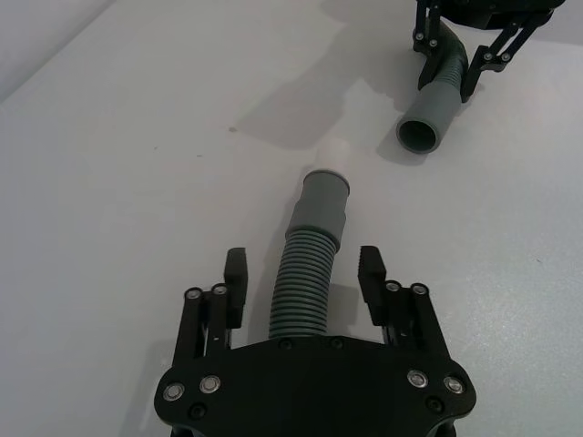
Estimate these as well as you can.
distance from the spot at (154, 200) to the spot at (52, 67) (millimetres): 142
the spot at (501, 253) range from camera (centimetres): 20.1
